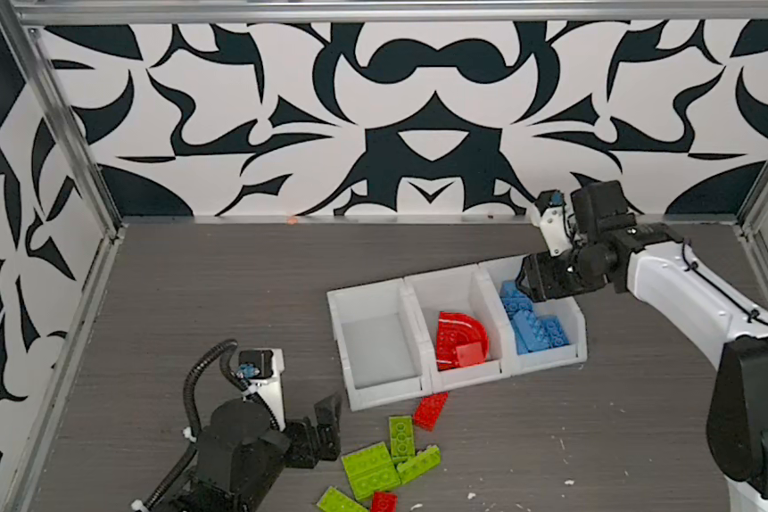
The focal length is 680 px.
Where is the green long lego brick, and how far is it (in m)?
(401, 427), 0.948 m
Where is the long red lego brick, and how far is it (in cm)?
(427, 414), 97.9 cm
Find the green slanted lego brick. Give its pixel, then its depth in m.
(426, 462), 0.929 m
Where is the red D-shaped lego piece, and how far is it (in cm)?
(459, 340), 103.8 cm
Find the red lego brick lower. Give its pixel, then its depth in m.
(382, 509), 0.882 m
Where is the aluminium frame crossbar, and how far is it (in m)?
(7, 8), 0.937 m
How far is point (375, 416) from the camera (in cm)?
97.2
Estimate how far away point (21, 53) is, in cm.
99.1
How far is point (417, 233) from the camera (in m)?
1.246
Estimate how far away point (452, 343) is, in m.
1.026
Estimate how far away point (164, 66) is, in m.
1.043
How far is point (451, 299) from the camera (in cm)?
106.5
